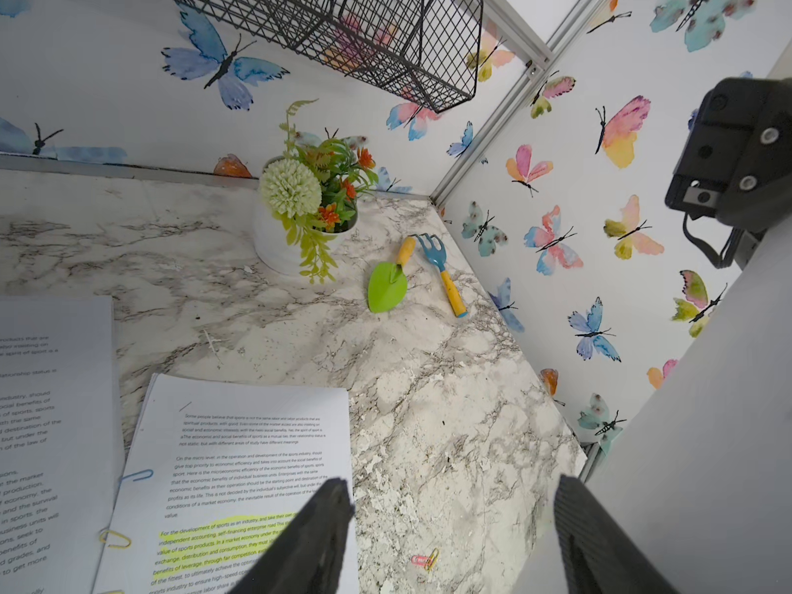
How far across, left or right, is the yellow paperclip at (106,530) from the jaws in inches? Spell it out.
Left: eleven inches.

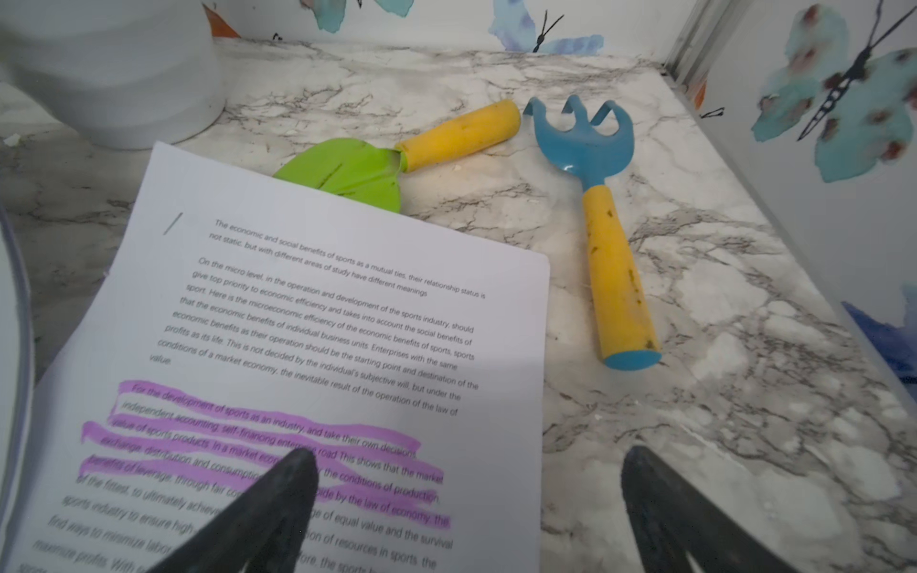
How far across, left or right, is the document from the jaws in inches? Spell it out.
Left: three inches.

